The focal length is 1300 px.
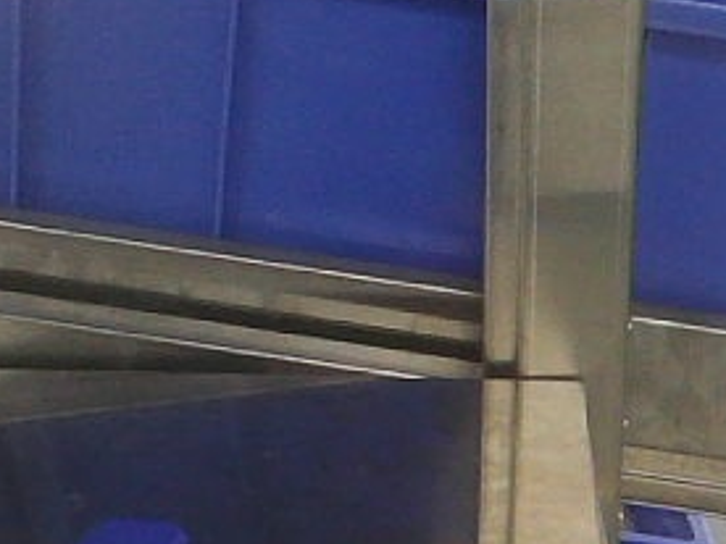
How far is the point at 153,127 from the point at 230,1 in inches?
2.87

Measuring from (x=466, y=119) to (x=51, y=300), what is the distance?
0.21 metres

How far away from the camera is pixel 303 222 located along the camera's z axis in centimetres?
64.2

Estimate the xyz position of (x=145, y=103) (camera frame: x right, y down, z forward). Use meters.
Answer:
(-0.103, -0.080, 0.633)

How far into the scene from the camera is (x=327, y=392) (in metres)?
0.55

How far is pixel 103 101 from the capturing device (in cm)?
63.5

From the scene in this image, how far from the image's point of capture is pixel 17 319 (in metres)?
0.60

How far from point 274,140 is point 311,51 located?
4.7cm

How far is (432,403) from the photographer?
545 millimetres

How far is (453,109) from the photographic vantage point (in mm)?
614

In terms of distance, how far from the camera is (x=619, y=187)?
54.6 centimetres

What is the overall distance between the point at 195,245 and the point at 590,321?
192 mm

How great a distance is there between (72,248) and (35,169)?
5.0cm

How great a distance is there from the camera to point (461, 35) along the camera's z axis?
59.9 cm

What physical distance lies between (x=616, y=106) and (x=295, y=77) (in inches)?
6.37

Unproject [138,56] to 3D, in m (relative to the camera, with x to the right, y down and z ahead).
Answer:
(-0.105, -0.102, 0.625)

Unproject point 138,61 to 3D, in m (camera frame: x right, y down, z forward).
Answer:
(-0.105, -0.099, 0.626)

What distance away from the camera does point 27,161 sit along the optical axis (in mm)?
648
